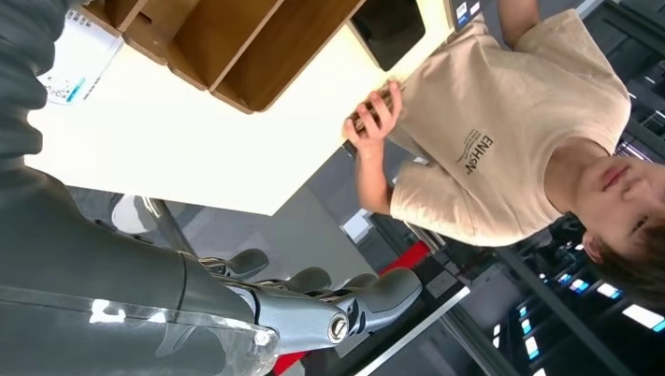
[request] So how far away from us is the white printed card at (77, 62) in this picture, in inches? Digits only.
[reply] 10.9
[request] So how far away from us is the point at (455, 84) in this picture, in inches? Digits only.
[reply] 34.3
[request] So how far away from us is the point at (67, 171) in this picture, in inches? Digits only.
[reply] 14.1
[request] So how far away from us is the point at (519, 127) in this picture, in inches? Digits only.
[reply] 32.0
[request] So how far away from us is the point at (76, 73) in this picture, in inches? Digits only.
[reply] 11.1
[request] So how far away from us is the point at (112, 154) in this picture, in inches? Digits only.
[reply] 14.9
